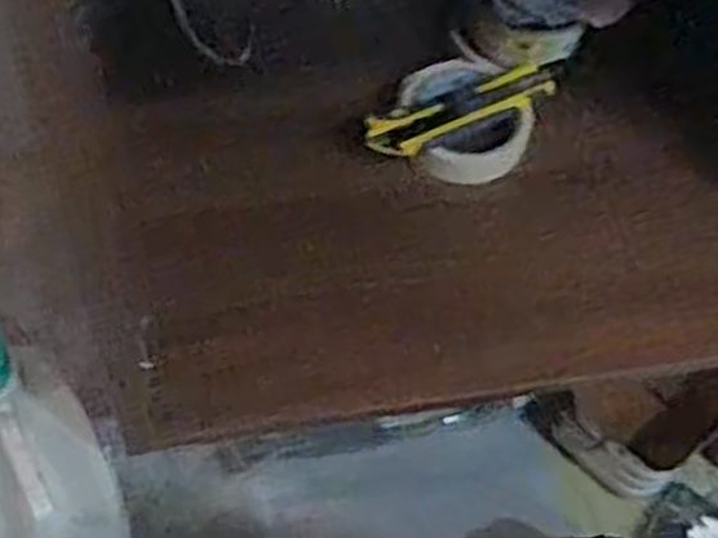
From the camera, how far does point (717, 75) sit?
0.772 m

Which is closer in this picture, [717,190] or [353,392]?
[717,190]

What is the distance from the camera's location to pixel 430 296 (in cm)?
90.9

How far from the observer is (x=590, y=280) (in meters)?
0.879

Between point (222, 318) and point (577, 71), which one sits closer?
point (577, 71)

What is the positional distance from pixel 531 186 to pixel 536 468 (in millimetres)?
255

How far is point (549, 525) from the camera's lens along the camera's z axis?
36.47 inches

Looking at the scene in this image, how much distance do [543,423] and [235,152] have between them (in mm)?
362

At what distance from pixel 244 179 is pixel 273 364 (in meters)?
0.169

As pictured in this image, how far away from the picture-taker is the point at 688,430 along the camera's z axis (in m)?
0.895

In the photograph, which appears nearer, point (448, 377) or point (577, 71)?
point (577, 71)

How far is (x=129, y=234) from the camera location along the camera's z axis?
2.901ft

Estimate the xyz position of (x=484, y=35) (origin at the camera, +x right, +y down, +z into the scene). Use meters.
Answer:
(0.092, -0.175, 0.786)

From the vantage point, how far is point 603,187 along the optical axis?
0.847 m

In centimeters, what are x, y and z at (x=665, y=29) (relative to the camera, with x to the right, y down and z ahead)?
(21.7, -17.2, 77.2)

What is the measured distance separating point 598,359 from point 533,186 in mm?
159

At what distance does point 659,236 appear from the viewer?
2.773 ft

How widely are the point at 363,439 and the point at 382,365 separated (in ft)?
0.230

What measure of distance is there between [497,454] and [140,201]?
15.42 inches

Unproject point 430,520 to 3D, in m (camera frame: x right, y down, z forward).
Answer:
(0.063, 0.227, 0.928)

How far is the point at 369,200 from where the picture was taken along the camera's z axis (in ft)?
2.910
